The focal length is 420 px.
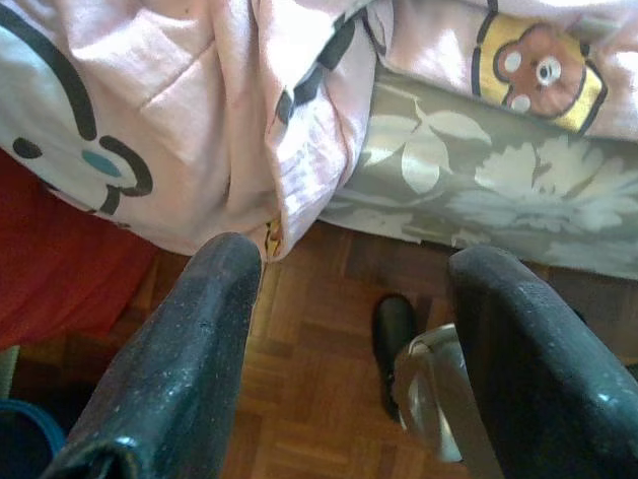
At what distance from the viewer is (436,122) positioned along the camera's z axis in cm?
23.7

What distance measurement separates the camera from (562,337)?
0.061m

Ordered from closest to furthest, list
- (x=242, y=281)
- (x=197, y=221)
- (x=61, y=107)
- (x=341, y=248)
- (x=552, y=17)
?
(x=242, y=281) < (x=552, y=17) < (x=61, y=107) < (x=197, y=221) < (x=341, y=248)

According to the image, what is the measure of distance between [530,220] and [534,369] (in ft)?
0.828

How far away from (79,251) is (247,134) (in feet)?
1.226

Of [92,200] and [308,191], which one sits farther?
[92,200]

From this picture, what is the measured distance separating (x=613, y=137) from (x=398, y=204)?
145 millimetres

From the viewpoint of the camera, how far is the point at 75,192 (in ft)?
0.958

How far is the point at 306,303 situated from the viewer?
2.184 ft

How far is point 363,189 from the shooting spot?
0.302 metres

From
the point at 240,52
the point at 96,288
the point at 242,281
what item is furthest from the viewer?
the point at 96,288

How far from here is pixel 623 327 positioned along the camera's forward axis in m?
0.649

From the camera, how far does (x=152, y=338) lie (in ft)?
0.202

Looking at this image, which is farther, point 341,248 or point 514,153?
point 341,248

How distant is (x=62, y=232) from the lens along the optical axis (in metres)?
0.440

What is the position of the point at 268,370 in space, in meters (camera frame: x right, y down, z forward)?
(-0.084, 0.215, 0.673)

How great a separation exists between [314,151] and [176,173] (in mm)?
81

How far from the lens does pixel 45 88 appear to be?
216 mm

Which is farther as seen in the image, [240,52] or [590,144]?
[590,144]

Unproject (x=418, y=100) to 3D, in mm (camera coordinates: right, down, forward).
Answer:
(56, -78, 231)

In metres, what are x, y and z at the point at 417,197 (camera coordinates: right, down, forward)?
(0.068, -0.029, 0.286)

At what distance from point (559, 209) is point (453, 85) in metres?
0.115

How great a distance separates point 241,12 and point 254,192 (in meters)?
0.092
